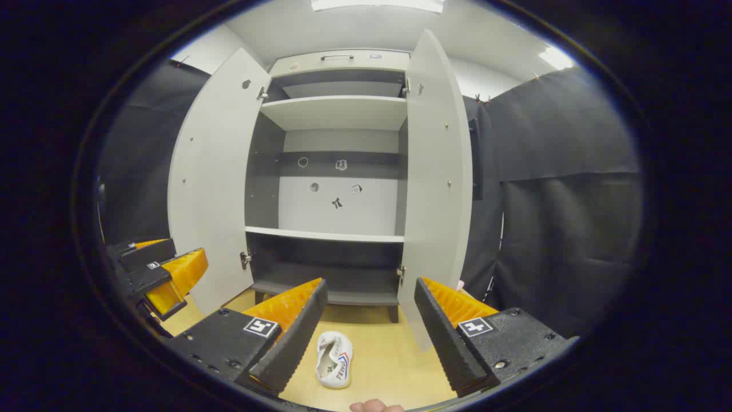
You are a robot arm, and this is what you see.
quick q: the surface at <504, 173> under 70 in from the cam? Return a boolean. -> true
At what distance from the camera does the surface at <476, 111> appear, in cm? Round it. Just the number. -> 94
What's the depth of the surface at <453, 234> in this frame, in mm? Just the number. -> 215
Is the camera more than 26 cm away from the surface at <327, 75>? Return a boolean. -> true
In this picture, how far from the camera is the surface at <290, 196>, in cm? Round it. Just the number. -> 74
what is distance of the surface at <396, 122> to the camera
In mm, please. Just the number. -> 636
